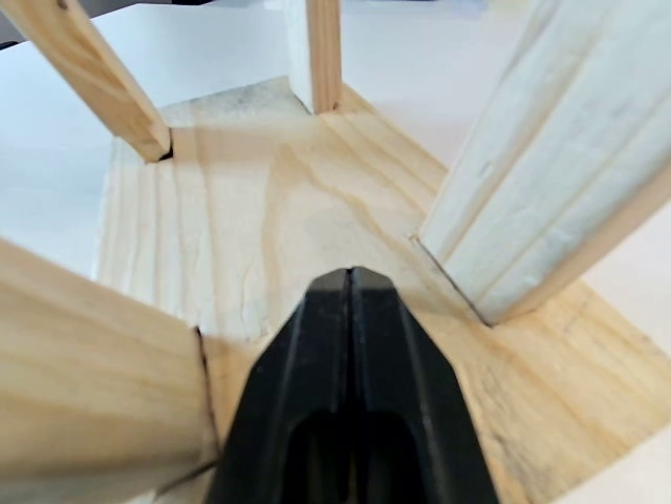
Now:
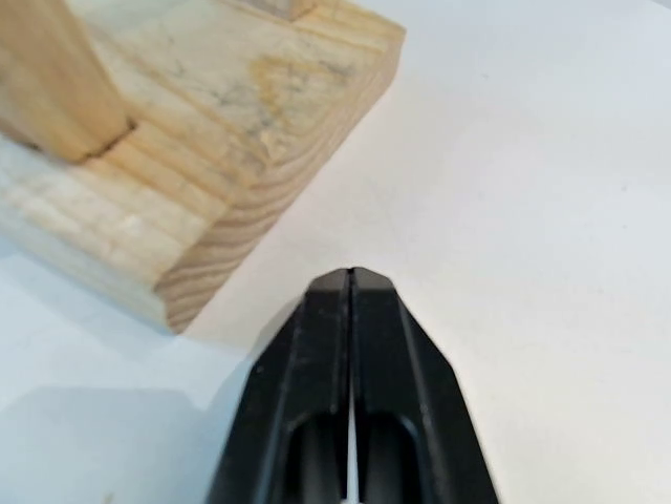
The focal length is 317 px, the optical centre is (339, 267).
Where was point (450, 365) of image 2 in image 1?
on the gripper
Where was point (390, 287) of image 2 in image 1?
on the gripper
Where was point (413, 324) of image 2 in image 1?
on the gripper
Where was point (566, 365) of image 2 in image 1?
out of view
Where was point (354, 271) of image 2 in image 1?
on the gripper
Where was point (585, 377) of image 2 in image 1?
out of view
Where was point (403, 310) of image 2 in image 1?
on the gripper
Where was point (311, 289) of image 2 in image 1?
on the gripper
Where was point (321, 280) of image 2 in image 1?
on the gripper
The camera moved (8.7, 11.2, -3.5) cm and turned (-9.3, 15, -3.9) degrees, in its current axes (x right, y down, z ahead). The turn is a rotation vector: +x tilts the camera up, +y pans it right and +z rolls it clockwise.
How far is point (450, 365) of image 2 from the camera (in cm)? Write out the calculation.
Match in image 1: it moves with the camera, so can't triangulate
Estimated depth ≈ 6.3 cm
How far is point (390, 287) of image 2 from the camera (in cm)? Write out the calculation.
Match in image 1: it moves with the camera, so can't triangulate
Estimated depth ≈ 7.8 cm
